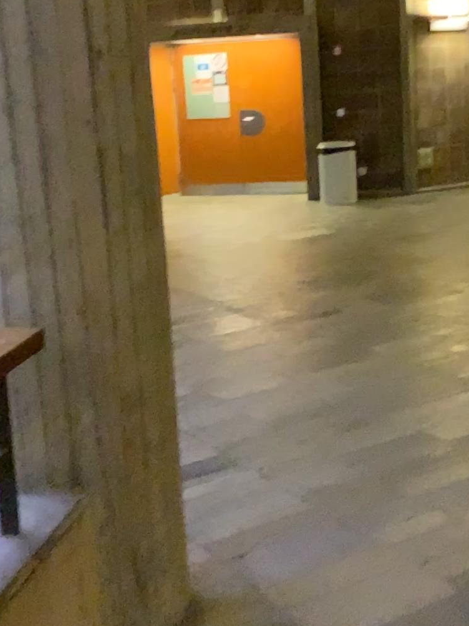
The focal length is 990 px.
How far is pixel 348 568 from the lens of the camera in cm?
301

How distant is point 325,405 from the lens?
4.50m

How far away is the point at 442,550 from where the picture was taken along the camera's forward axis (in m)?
3.08

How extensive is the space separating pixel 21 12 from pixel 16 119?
24cm

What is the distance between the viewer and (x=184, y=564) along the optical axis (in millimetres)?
3060

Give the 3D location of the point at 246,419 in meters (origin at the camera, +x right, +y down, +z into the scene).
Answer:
(0.05, 0.47, 4.40)

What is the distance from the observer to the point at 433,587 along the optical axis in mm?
2862

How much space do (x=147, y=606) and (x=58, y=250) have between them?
98 centimetres

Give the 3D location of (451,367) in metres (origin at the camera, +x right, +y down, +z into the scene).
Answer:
(1.08, 0.27, 4.89)

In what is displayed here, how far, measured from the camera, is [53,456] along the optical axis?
8.17 ft

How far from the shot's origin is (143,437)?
2590 millimetres

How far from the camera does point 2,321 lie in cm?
240

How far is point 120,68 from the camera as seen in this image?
92.3 inches

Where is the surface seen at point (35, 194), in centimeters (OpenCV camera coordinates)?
(-46, -28, 234)
